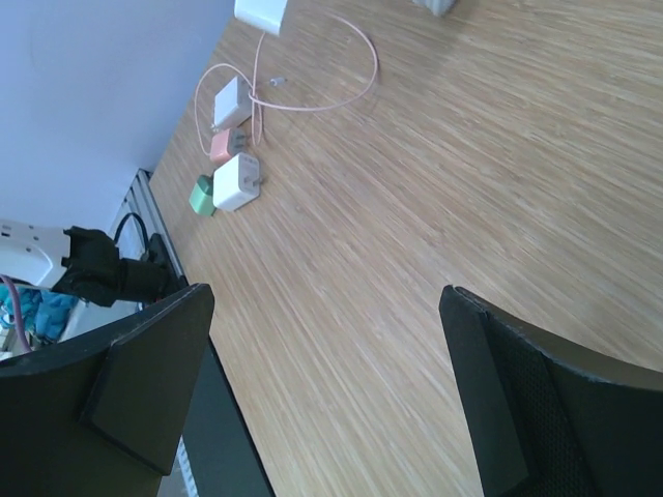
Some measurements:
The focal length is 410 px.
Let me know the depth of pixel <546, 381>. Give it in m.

0.080

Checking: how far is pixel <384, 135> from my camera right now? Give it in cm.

37.2

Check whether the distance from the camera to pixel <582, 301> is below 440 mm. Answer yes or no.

yes

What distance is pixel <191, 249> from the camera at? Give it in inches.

23.3

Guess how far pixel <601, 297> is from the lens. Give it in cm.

23.0

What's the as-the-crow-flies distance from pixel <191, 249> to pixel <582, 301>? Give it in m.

0.503

